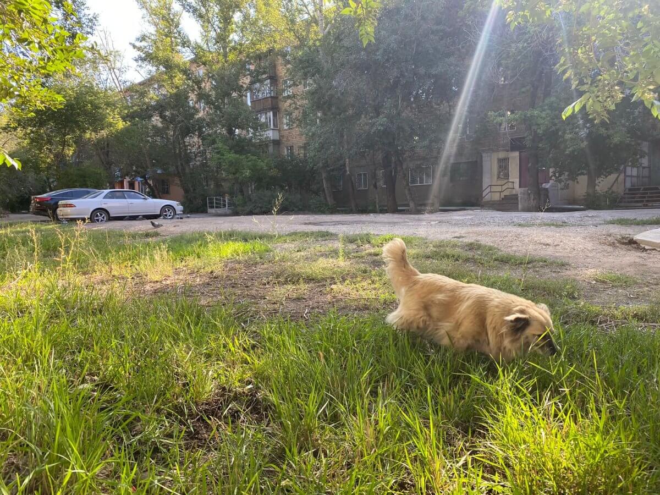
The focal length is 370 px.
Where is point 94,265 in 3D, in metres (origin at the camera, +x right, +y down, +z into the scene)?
(-2.88, 0.22, 4.53)

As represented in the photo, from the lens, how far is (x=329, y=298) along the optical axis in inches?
135

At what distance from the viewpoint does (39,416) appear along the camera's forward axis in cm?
136

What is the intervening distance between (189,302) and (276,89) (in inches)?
1263

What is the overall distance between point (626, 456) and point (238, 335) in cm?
193

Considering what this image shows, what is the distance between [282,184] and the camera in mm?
29422

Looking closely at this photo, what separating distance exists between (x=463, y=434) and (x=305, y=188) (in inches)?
1173

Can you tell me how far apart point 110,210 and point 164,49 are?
17947mm

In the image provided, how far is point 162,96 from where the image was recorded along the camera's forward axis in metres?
29.0

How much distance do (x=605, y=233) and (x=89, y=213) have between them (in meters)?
17.3

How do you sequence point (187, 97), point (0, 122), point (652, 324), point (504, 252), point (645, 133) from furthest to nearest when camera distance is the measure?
point (187, 97) → point (0, 122) → point (645, 133) → point (504, 252) → point (652, 324)

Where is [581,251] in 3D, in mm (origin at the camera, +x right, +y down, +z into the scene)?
(3996, 66, 5891)

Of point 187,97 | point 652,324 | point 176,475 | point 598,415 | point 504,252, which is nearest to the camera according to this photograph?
point 176,475

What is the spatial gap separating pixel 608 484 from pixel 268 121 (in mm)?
36467

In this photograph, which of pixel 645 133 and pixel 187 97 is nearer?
pixel 645 133

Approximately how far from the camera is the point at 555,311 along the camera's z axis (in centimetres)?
296

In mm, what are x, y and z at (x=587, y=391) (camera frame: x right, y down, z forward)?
(1203, 671, 1731)

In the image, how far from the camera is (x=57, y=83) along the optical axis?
20.4 metres

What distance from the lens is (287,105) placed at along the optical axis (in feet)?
98.9

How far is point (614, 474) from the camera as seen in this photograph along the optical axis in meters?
1.17

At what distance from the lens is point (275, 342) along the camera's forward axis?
7.27ft

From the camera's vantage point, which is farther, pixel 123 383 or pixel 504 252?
pixel 504 252
